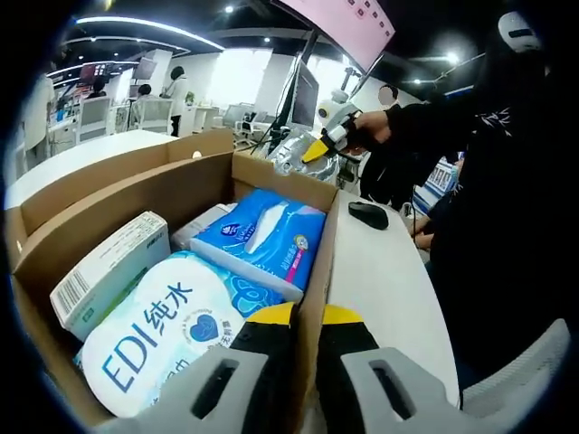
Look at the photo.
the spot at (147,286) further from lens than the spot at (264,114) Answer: No.
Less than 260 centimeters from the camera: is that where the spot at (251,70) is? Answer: No.
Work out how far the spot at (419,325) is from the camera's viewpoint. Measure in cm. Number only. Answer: 18.2
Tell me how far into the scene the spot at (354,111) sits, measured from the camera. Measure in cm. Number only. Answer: 32.9
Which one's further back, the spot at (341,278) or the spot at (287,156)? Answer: spot at (287,156)
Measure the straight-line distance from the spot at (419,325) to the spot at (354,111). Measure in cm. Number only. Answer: 38.4
